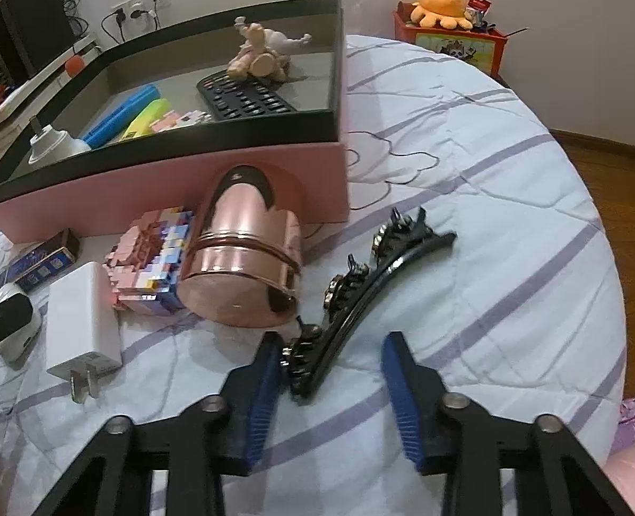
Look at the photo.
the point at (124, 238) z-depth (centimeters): 14
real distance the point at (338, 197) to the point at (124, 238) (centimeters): 10
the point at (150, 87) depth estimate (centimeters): 24
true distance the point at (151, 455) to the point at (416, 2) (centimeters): 121
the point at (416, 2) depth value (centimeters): 80
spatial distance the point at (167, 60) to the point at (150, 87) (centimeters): 8
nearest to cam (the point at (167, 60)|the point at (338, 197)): point at (338, 197)
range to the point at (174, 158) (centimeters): 13
